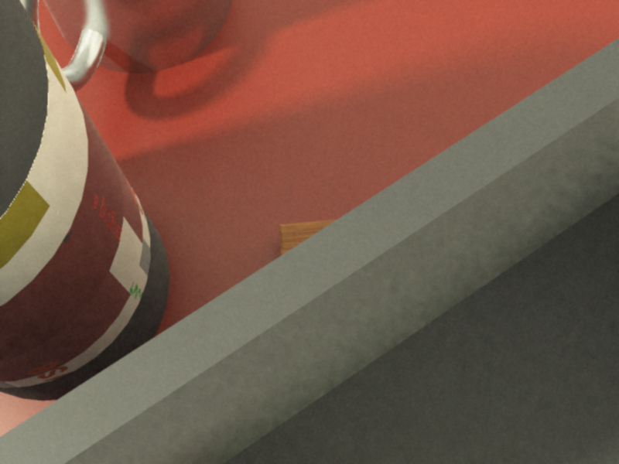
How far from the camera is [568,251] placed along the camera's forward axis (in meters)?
0.325

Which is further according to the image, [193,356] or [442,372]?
[442,372]

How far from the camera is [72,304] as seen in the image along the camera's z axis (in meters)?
0.229

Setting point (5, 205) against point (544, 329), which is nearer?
point (5, 205)

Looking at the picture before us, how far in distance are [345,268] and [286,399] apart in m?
0.111

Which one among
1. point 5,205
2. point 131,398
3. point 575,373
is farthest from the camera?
point 575,373

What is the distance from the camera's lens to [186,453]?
0.723ft

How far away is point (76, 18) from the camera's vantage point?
1.043 feet

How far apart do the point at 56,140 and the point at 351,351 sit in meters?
0.108

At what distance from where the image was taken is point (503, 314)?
318mm

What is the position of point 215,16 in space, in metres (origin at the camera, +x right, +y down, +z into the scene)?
(-0.039, -0.089, 0.346)

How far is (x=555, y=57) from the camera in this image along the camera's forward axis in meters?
0.354

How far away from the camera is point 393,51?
35.5 centimetres

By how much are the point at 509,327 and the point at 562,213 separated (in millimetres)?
62

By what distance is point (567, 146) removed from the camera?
0.566ft

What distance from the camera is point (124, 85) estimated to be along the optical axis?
1.152 feet

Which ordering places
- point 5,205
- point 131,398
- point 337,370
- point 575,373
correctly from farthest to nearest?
1. point 575,373
2. point 337,370
3. point 5,205
4. point 131,398

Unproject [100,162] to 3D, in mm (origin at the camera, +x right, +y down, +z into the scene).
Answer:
(-55, -18, 222)

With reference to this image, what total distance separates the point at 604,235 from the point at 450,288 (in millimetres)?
96

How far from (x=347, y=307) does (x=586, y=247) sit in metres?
0.178

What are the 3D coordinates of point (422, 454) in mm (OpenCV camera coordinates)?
(41, 80, 302)

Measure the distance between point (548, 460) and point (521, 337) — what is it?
0.148 feet
